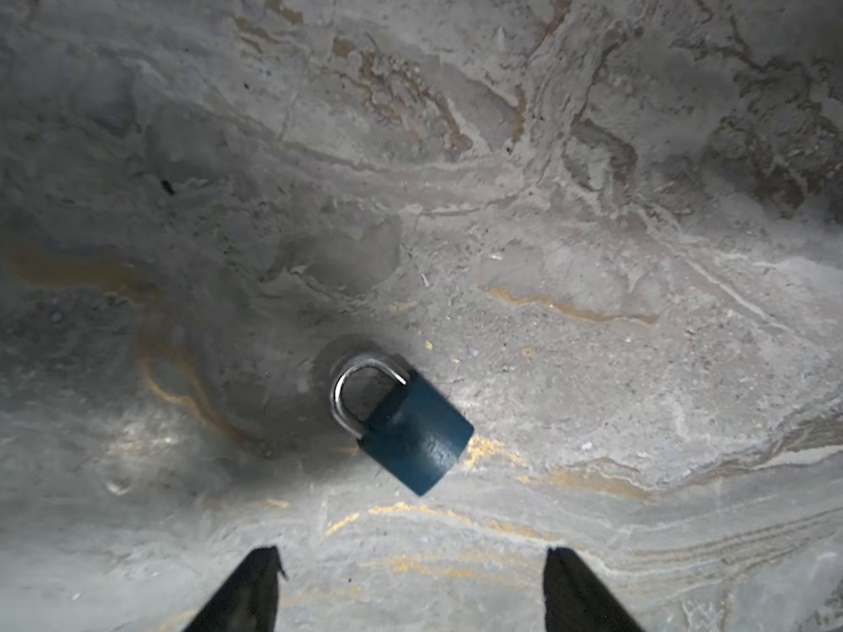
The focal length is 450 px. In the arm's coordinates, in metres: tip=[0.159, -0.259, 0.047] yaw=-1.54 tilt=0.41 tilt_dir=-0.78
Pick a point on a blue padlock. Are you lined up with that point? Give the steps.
Blue padlock: pixel (413, 434)
Going straight down, the gripper lands at: (367, 476)
Gap right in the image ~ 0.011 m
Gap up in the image ~ 0.016 m
Image right, in the arm's axes = (cos(yaw), sin(yaw)) = (cos(-1.54), sin(-1.54)) = (0.031, -1.000)
Image up, in the arm's axes = (-sin(yaw), cos(yaw)) = (1.000, 0.031)
Move = gap right * image right + gap up * image up = 0.011 * (0.031, -1.000) + 0.016 * (1.000, 0.031) = (0.016, -0.011) m
Target = tip + move = (0.159, -0.259) + (0.016, -0.011) = (0.175, -0.270) m
Length of the move = sqrt(0.016**2 + (-0.011)**2) = 0.019 m
Lined up (within 0.02 m)? 0.019 < 0.02, so yes
